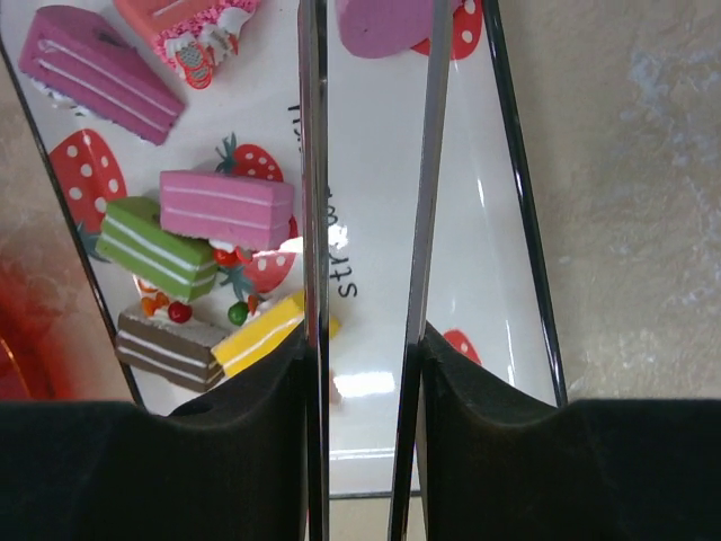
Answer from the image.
Input: What depth would a depth sensor at the camera report for pixel 480,281 in cm? Tell me briefly.
Output: 23.0 cm or so.
Input: From the camera's point of view, is pixel 617,289 or pixel 355,387 farther away? Answer in a sentence.
Output: Pixel 355,387 lies farther out.
Input: please estimate depth for pixel 159,233
(in cm) Tell me briefly.
Output: About 23.9 cm from the camera.
Input: 16 cm: is pixel 530,156 farther than that from the camera? (yes/no)
Output: yes
Input: How far away does pixel 403,47 sit from the point where this was shot in cm? Answer in a sentence.
Output: It's roughly 20.4 cm from the lens.
Input: Estimate the distance that separates pixel 530,156 and pixel 355,387. (in cm) Answer in a sentence.
Output: They're about 16.0 cm apart.
Input: What's the camera depth reading for pixel 436,263 in cm? Answer in a sentence.
Output: I'd say 23.4 cm.
